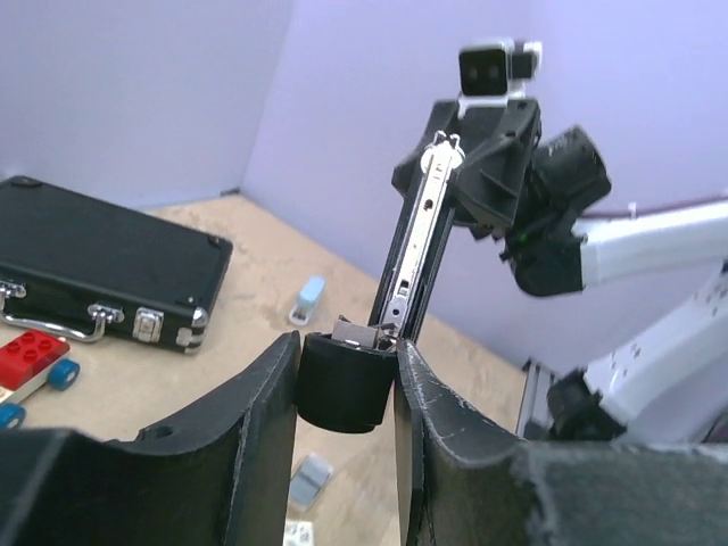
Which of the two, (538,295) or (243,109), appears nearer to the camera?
(538,295)

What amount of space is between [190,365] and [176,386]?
0.119ft

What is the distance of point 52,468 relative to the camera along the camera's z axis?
0.113 feet

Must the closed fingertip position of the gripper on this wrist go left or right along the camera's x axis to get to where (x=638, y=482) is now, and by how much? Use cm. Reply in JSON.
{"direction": "right", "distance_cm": 2.7}

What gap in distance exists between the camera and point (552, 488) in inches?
1.29

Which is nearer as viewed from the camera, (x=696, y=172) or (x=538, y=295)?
(x=538, y=295)

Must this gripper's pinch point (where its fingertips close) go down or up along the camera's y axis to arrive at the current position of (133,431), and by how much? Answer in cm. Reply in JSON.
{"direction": "down", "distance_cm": 12.3}

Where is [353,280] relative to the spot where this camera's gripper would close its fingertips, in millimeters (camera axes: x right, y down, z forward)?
(-27, -17, 710)

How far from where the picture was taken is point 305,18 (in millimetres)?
865

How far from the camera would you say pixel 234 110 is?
0.875 meters

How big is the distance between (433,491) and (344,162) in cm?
88.8

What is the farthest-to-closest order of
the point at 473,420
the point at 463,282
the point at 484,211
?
1. the point at 463,282
2. the point at 484,211
3. the point at 473,420

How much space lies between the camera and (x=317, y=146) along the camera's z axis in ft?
3.032

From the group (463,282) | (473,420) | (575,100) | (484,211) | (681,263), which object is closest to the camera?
(473,420)

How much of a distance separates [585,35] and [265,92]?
605 millimetres

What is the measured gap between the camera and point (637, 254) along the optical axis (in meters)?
0.431

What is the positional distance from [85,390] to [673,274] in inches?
33.09

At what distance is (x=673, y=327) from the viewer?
483mm

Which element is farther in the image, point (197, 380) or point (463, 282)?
point (463, 282)

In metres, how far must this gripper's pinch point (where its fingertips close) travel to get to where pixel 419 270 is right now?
0.138

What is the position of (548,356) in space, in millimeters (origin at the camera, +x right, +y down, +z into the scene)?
(340, 153, 846)

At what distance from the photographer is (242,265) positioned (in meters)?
0.742

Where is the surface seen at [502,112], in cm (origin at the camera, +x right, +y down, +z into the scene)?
(10.4, -13.0, 35.0)

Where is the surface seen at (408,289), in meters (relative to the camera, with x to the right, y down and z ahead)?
(0.023, 0.008, 0.274)

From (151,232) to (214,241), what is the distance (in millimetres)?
83

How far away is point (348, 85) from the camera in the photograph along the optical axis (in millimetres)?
865

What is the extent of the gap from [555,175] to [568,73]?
0.397 meters
